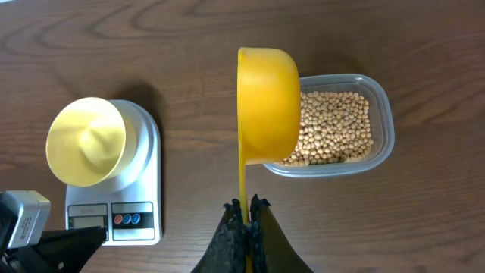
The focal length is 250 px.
The estimated width of the pale yellow bowl at (x=92, y=137) is 4.7 inches.
Measured from the camera, the white scale is 14.3 inches away.
The camera's distance to the pale yellow bowl at (x=92, y=137) comes out to 14.5 inches.
